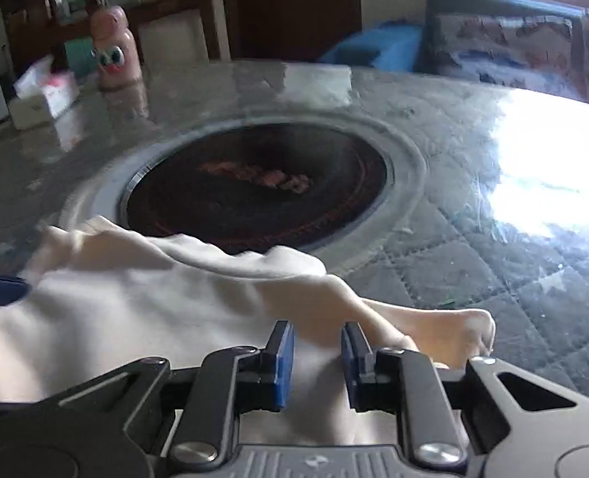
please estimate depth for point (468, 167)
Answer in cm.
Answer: Somewhere near 32.2 centimetres.
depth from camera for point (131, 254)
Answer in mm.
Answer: Close to 231 millimetres.
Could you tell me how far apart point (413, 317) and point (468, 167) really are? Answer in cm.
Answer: Roughly 19.2 centimetres in a straight line.
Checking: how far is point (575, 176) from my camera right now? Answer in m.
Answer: The depth is 0.298 metres.
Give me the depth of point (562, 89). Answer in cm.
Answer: Close to 128.8 centimetres.
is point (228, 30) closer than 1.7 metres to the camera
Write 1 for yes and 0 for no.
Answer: 0
